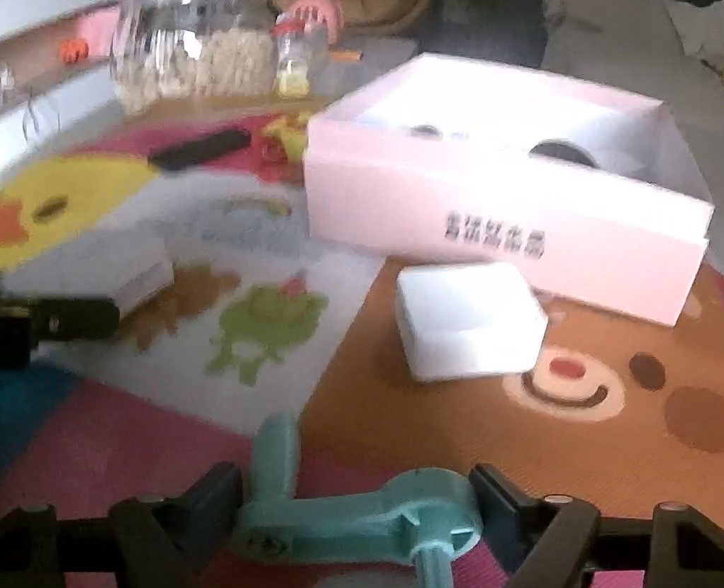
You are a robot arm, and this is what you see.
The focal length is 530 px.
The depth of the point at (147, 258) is 9.1 in.
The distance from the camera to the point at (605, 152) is 14.1 in.
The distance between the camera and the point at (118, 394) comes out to 8.0 in.
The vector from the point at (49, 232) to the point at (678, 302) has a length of 14.8 in.
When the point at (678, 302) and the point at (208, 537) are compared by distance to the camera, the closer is the point at (208, 537).
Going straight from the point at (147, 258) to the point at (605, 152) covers 12.5 in.
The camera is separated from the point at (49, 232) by 12.3 in.
